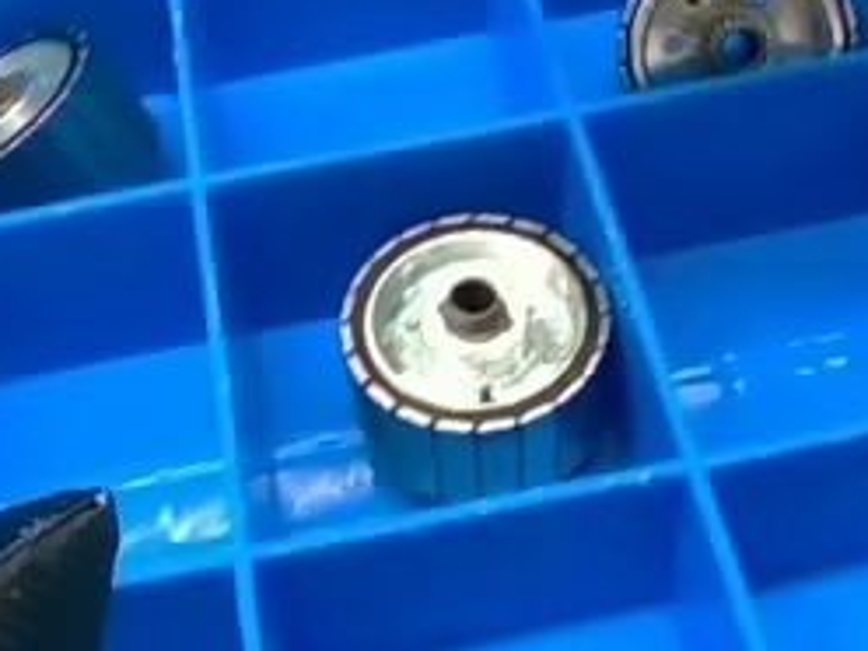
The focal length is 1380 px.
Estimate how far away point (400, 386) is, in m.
0.172
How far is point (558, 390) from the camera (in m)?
0.171
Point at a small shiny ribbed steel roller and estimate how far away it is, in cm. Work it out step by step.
Pixel: (474, 320)
Endpoints: (356, 380), (609, 325)
Apparent size = sqrt((609 - 356)**2 + (380 - 325)**2) = 259 px
Real size ~ 3.3 cm
Distance = focal length * real size / apparent size = 1380 * 3.3 / 259 = 17.6 cm
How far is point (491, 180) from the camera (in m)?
0.192
